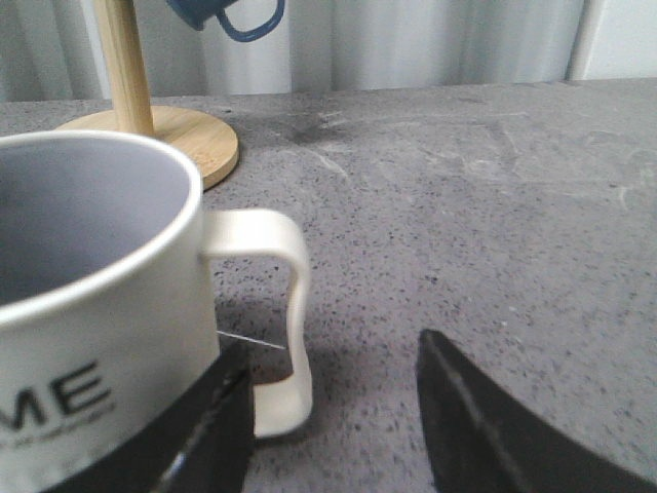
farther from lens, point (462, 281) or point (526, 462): point (462, 281)
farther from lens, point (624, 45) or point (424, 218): point (624, 45)
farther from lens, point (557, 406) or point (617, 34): point (617, 34)
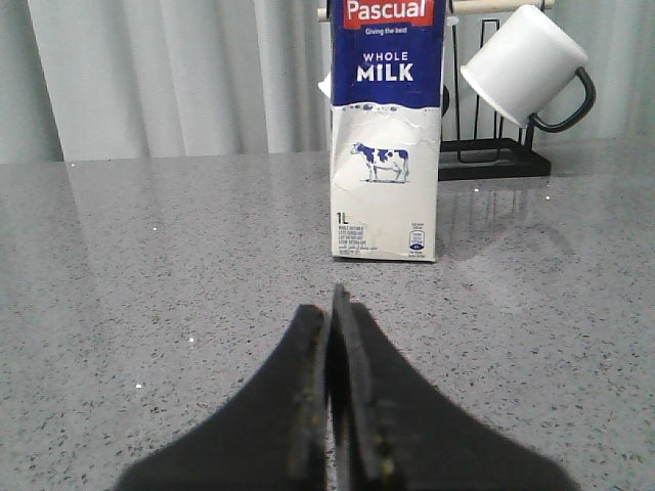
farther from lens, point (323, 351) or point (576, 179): point (576, 179)
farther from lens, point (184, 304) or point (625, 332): point (184, 304)
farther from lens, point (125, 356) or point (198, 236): point (198, 236)
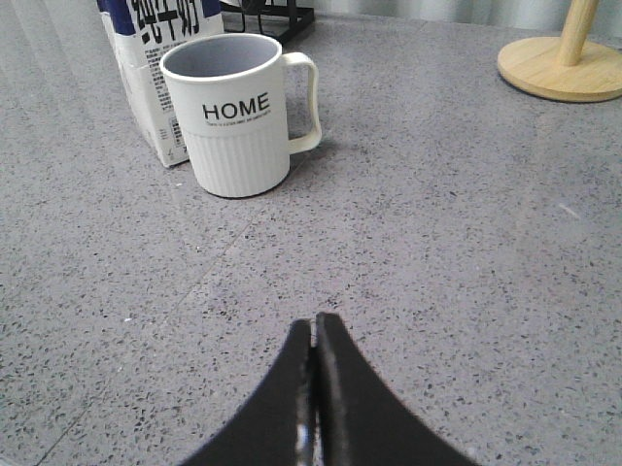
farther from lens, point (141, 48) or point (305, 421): point (141, 48)
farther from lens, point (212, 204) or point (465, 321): point (212, 204)
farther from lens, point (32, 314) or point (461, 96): point (461, 96)
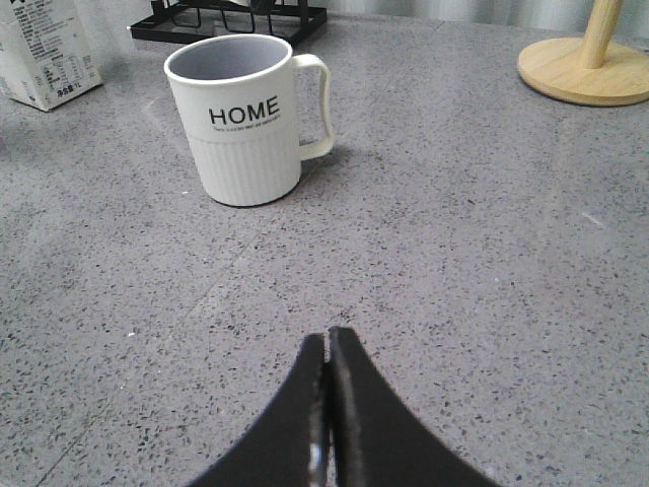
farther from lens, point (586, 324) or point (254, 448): point (586, 324)
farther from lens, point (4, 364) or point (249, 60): point (249, 60)
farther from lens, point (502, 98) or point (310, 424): point (502, 98)
